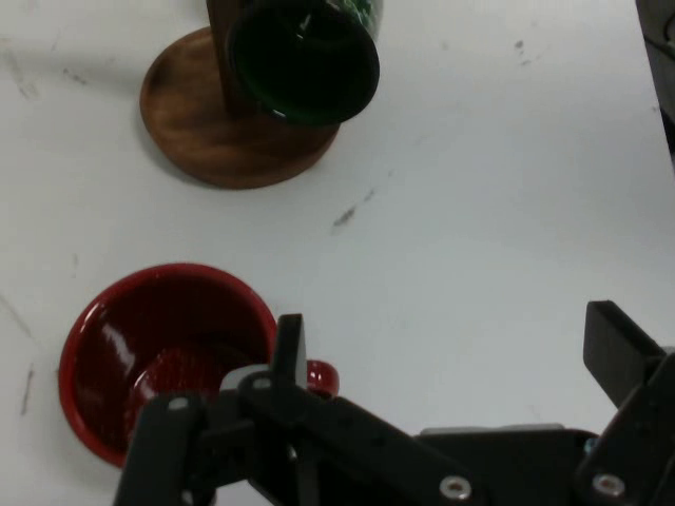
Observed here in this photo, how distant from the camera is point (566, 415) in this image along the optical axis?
388 mm

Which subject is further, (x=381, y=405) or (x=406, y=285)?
(x=406, y=285)

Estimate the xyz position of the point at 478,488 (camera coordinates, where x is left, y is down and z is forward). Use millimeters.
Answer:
(-20, 34, 93)

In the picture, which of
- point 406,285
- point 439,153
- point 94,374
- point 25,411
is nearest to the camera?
point 94,374

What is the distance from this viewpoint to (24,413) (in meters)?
0.37

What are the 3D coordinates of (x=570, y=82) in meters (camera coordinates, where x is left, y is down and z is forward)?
(-0.180, -0.132, 0.500)

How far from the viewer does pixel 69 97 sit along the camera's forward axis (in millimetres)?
478

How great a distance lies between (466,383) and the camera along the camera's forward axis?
394 mm

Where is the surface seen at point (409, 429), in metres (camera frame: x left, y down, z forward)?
(-0.043, 0.106, 0.380)

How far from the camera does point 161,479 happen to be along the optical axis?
4.18 inches

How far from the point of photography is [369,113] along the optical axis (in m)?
0.48

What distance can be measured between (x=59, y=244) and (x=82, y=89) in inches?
5.20

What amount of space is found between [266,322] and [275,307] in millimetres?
100

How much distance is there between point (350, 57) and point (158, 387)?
0.799 ft

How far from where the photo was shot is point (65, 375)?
0.966 ft

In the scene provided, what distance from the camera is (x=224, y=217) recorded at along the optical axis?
43.8cm

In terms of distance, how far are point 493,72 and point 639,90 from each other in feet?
0.37

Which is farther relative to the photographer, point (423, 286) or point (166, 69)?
point (166, 69)

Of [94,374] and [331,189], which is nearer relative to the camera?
[94,374]

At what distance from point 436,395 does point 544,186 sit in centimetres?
17.6

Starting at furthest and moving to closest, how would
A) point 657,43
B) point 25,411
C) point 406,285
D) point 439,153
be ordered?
1. point 657,43
2. point 439,153
3. point 406,285
4. point 25,411

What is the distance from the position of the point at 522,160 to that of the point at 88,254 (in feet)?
1.02

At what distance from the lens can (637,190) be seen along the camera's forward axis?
1.519 ft
